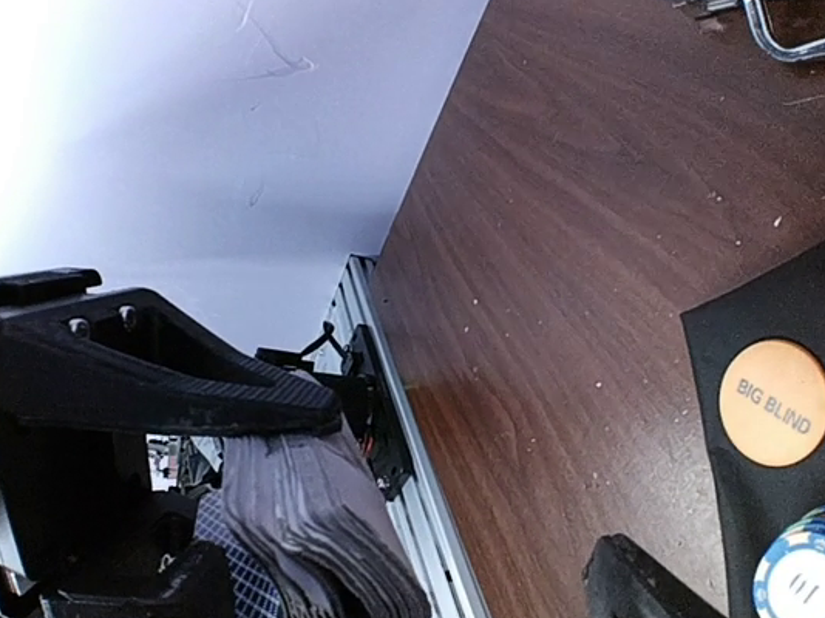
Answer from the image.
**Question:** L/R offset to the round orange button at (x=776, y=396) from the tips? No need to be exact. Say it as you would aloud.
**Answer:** One hundred thirty-eight millimetres to the right.

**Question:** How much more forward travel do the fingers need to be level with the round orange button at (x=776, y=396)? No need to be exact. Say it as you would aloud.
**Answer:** Sixty-seven millimetres.

